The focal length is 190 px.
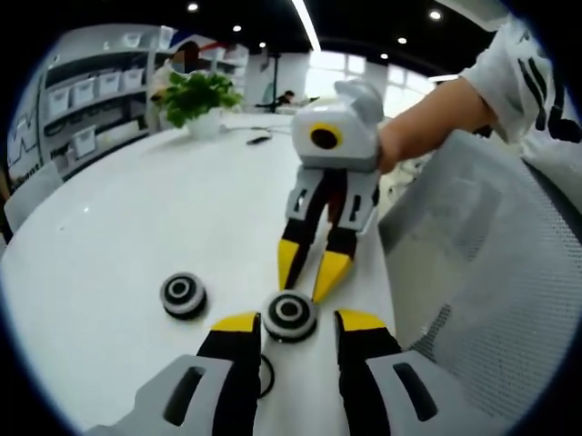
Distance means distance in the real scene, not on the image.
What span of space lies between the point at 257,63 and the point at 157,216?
465.1 centimetres

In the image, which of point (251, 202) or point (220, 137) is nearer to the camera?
point (251, 202)

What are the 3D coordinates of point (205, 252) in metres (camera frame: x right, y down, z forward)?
(-0.100, 0.032, 0.199)

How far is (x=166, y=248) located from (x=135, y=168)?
431 millimetres

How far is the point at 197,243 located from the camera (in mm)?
208

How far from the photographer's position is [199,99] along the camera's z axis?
0.545 metres

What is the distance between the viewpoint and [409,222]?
232mm

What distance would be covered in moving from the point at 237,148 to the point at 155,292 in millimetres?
496

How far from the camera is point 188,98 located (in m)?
0.527

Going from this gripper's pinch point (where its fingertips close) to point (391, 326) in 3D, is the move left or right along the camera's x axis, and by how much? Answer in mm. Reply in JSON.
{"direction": "right", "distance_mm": 84}

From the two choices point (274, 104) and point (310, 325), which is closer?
point (310, 325)

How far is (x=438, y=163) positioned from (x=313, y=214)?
0.603 ft

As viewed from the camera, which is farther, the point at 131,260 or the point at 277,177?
the point at 277,177

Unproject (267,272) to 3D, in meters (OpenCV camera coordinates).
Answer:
(-0.027, 0.049, 0.186)

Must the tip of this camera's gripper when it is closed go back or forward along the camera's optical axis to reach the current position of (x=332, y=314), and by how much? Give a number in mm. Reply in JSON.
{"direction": "forward", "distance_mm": 38}

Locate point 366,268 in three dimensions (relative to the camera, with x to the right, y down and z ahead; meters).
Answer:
(0.079, 0.050, 0.201)

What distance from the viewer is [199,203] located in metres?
0.280

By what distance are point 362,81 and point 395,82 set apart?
5001 mm

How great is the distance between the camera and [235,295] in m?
0.161

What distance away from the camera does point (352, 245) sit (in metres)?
0.152

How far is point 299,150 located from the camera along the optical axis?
17.0 cm

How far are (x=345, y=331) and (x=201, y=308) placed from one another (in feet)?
0.390

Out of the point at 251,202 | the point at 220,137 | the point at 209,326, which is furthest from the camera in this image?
the point at 220,137

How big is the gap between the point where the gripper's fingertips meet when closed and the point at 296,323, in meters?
0.019

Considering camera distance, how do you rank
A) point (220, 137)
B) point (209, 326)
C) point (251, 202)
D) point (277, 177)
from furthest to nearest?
point (220, 137) → point (277, 177) → point (251, 202) → point (209, 326)

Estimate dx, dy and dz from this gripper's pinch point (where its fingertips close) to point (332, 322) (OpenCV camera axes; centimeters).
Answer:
(2.8, 2.6, 3.3)

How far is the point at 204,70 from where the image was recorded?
7.268 ft
